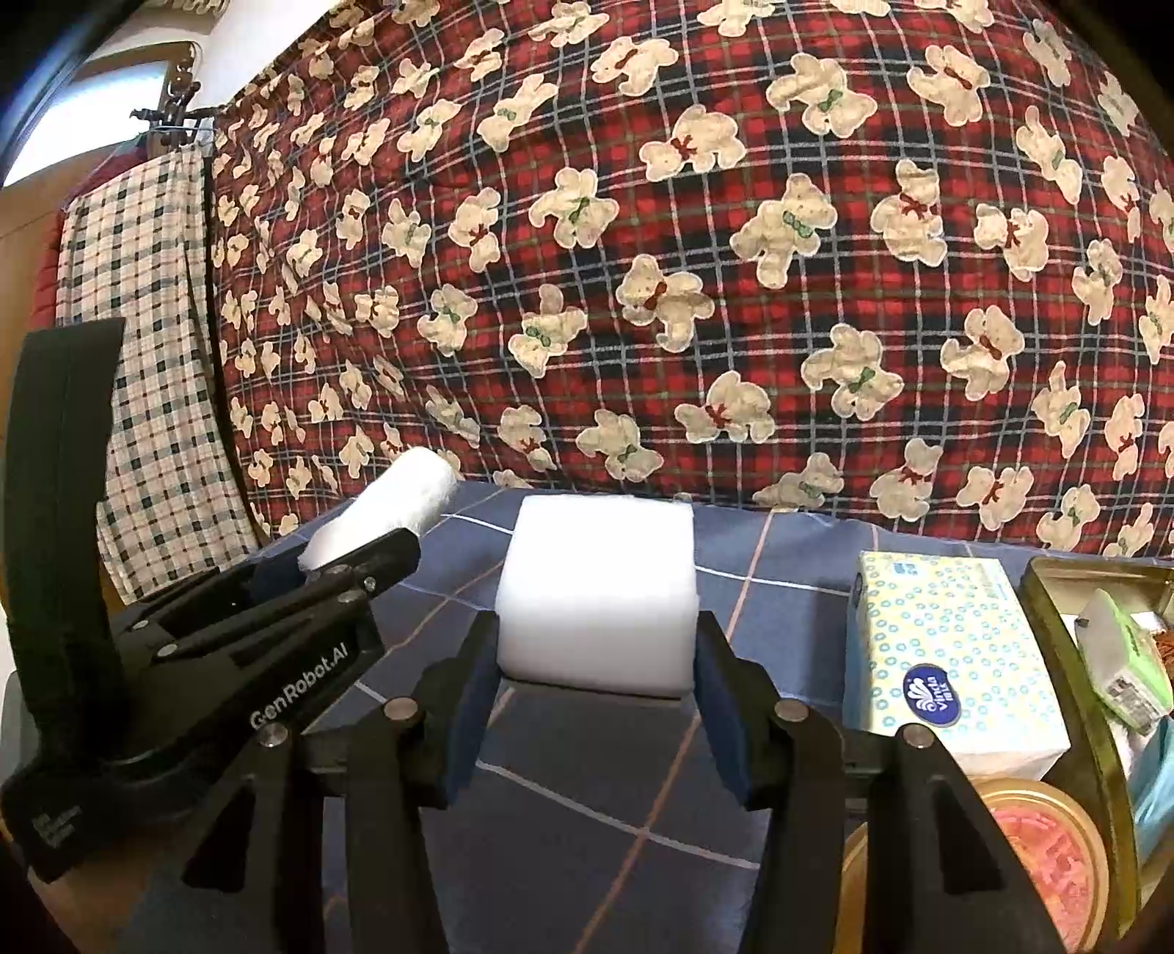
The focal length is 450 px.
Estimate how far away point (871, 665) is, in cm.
14.1
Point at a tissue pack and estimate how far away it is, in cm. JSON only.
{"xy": [943, 650], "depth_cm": 13.0}
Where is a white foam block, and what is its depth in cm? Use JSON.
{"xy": [596, 594], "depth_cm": 11.5}
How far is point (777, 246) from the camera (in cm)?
24.7
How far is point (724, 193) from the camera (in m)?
0.241
